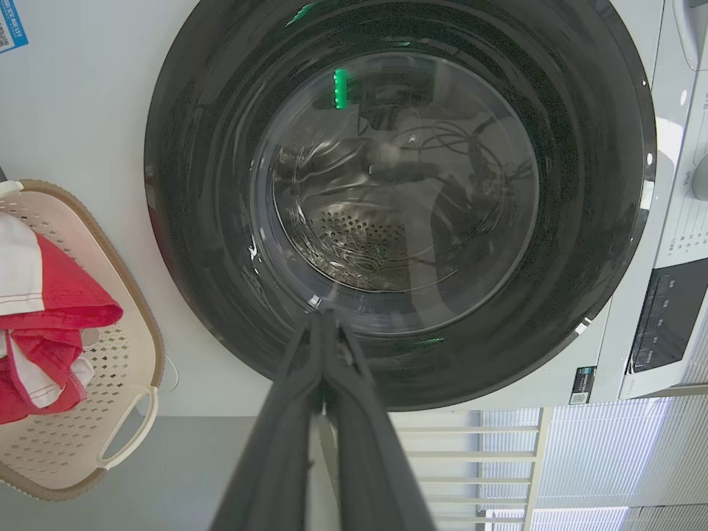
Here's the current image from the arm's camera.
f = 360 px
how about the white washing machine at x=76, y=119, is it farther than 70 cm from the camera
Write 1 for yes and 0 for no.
0
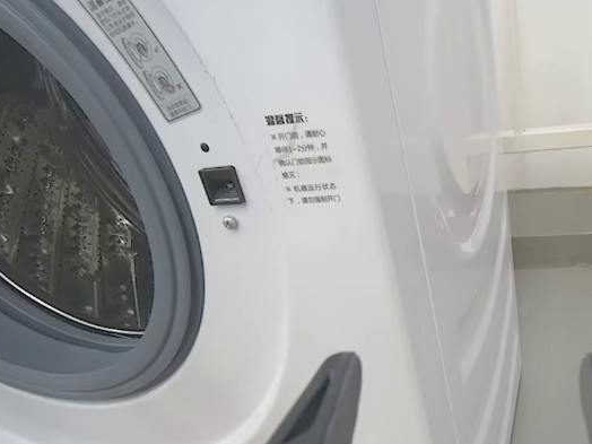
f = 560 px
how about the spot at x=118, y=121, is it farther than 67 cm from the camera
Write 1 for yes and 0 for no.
0
